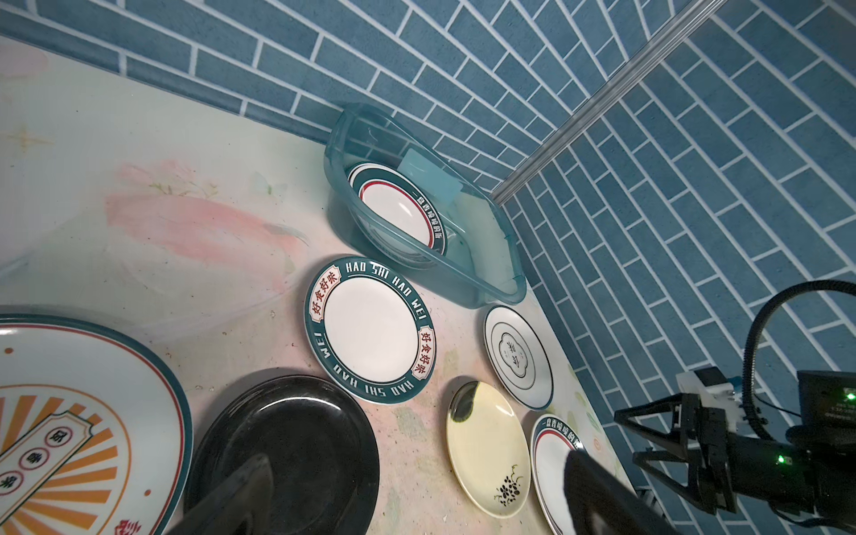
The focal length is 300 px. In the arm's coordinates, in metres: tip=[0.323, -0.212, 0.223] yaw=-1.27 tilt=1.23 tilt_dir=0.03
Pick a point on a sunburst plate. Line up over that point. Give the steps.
Sunburst plate: at (69, 417)
Spot straight below the gripper: (242, 517)
Gap right in the picture ≈ -0.124 m
Gap up in the picture ≈ 0.047 m
Picture right, in the arm's axes = (cos(yaw), sin(yaw)) = (cos(-1.27), sin(-1.27)) = (0.296, -0.955)
Picture up, in the arm's axes = (-sin(yaw), cos(yaw)) = (0.955, 0.296)
Move = gap right × picture right + gap up × picture up = -0.124 × (0.296, -0.955) + 0.047 × (0.955, 0.296) = (0.008, 0.132) m
Goal = tip + move = (0.323, -0.212) + (0.008, 0.132) = (0.331, -0.080) m
Distance to move = √(0.008² + 0.132²) = 0.132 m
Lined up already (within 0.02 m)? 0.132 ≥ 0.02, so no
